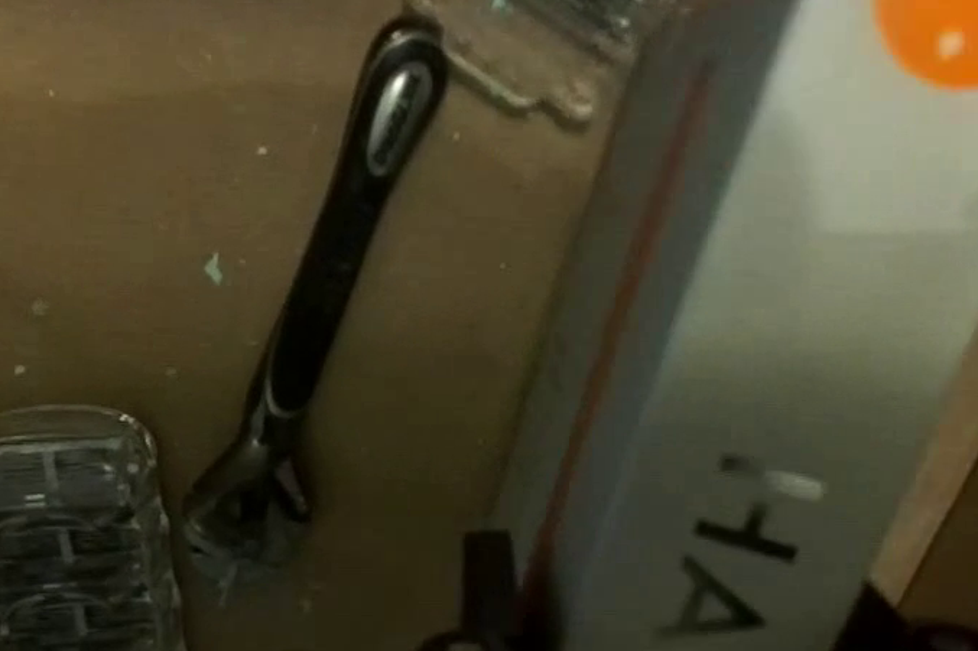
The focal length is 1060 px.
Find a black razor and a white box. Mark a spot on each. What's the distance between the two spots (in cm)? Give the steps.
Black razor: pixel (324, 270), depth: about 22.4 cm
White box: pixel (829, 300), depth: about 12.4 cm
Offset in the image plane: about 7.5 cm
Depth offset = 22.4 - 12.4 = 10.0 cm
Total distance = sqrt(offset in the image plane^2 + depth offset^2) = sqrt(7.5^2 + 10.0^2) = 12.5 cm
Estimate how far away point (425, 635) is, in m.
0.259
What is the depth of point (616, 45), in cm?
21.8
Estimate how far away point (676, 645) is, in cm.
13.8
